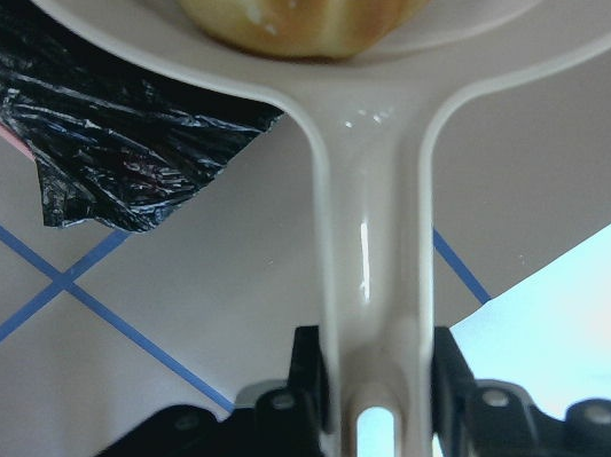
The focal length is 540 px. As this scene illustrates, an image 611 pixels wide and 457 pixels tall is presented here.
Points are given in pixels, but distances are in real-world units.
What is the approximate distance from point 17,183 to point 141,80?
176mm

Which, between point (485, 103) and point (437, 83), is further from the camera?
point (485, 103)

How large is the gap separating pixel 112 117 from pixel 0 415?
34.2 centimetres

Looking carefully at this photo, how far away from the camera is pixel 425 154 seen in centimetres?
13.7

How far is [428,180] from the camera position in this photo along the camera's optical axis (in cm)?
13.8

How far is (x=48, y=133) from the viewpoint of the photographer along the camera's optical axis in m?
0.26

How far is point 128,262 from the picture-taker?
0.41 metres

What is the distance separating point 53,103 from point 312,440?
0.736ft

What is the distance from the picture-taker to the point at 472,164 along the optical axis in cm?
38.9

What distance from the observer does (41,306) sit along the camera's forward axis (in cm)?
42.4

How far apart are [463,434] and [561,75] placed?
33.0 cm

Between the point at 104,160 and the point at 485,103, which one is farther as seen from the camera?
the point at 485,103

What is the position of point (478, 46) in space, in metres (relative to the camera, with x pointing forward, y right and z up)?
(0.172, 0.056, 0.060)

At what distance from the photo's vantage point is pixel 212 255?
0.41 metres

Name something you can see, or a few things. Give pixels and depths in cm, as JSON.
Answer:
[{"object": "beige dustpan", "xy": [367, 217], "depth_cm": 14.4}]

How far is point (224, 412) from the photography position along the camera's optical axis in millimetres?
482

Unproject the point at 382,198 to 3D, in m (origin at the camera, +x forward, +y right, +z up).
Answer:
(0.144, 0.021, 0.008)

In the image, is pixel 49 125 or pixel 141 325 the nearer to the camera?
pixel 49 125
